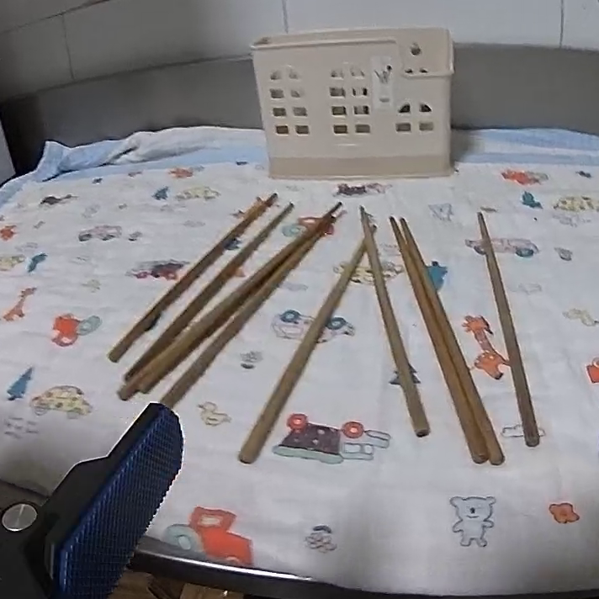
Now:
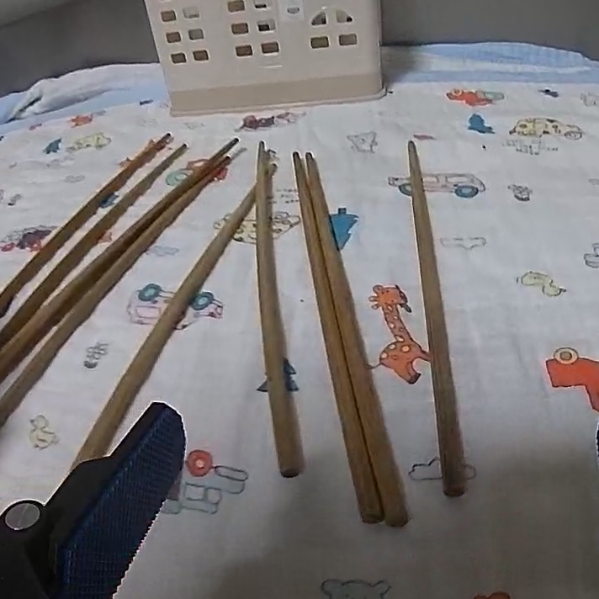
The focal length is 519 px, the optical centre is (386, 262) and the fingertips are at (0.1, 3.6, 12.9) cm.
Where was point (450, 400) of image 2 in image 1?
[525, 389]
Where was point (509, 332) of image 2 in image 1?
[561, 348]
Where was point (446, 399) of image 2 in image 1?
[522, 388]
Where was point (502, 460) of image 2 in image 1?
[562, 425]
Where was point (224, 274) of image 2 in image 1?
[350, 305]
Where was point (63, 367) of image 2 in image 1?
[222, 368]
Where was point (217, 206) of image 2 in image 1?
[332, 255]
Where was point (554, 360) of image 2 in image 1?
[592, 366]
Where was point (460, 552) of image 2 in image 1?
[540, 479]
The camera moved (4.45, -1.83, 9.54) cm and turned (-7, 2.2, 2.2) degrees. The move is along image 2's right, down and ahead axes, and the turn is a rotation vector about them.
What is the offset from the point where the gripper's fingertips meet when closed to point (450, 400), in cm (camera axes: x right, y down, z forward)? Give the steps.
In image 1: (525, 389)
Lens distortion: small
Without the rotation = (525, 389) rotated by (7, -2.2, -2.2) degrees = (505, 318)
Shift in y = 318 - 400 = -82 px
Pixels from centre = 318 - 262 = 56 px
Depth = (focal length * move down - pixels from centre * move ahead) / shift = (519 * (-1.83) - 56 * 9.54) / (-82) = (-949.77 - 534.24) / (-82) = -1484.01 / (-82) = 18.1 cm
Right of the camera = (x - centre x) * depth / focal length = (450 - 386) * 18.1 / 519 = 2.2 cm
Down from the camera = (y - centre y) * depth / focal length = (400 - 262) * 18.1 / 519 = 4.8 cm
From the fingertips = (right, down, depth) - fingertips = (2.2, 4.8, 18.1) - (0.1, 3.6, 12.9) = (2.1, 1.2, 5.2) cm
If I closed now, would that point be between the fingertips? no
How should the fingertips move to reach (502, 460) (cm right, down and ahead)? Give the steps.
In image 1: (562, 425)
Lens distortion: large, but it mostly cancels out here
Without the rotation = (562, 425) rotated by (7, -2.2, -2.2) degrees = (540, 350)
Shift in y = 350 - 460 = -110 px
Pixels from centre = 350 - 262 = 88 px
Depth = (focal length * move down - pixels from centre * move ahead) / shift = (519 * (-1.83) - 88 * 9.54) / (-110) = (-949.77 - 839.52) / (-110) = -1789.29 / (-110) = 16.3 cm
Right of the camera ≈ 3.9 cm
Down from the camera ≈ 6.7 cm
From the fingertips = (right, down, depth) - fingertips = (3.9, 6.7, 16.3) - (0.1, 3.6, 12.9) = (3.8, 3.1, 3.4) cm
If I closed now, would that point be between the fingertips? no
